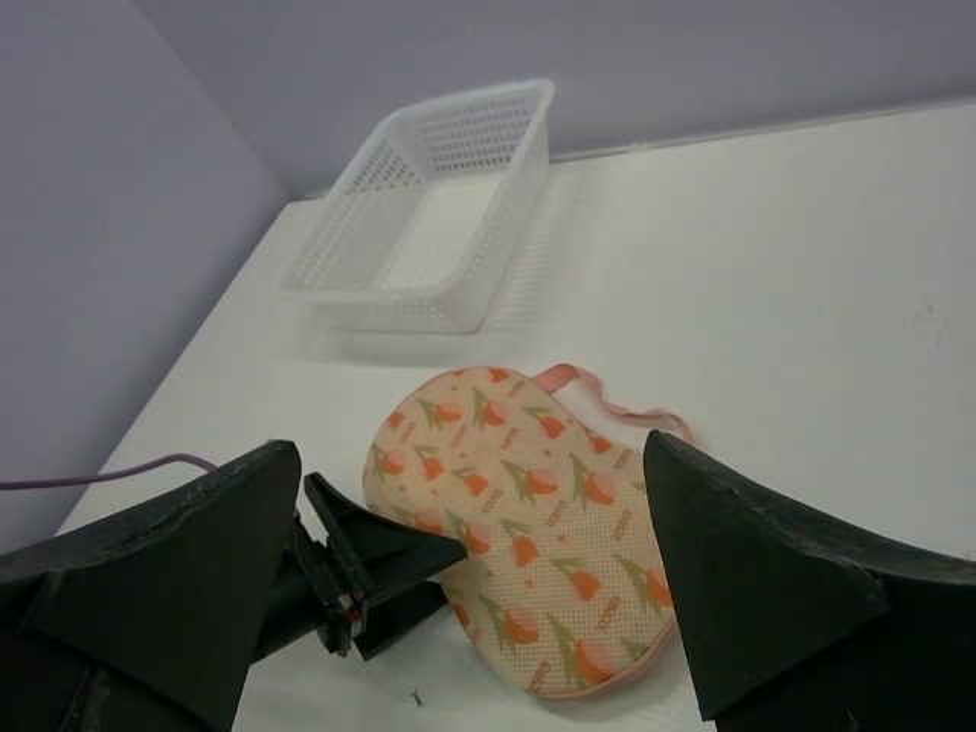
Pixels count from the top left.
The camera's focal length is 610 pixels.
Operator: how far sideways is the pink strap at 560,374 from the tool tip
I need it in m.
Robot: About 0.070 meters to the right, I think.
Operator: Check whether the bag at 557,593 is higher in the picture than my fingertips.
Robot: No.
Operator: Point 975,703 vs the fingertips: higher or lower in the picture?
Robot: Point 975,703 is lower in the picture.
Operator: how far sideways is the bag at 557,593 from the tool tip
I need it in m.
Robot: About 0.049 meters to the right, I think.
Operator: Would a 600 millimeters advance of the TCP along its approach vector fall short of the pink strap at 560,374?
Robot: no
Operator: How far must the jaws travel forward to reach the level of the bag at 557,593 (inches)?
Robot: 2.3 inches ahead.
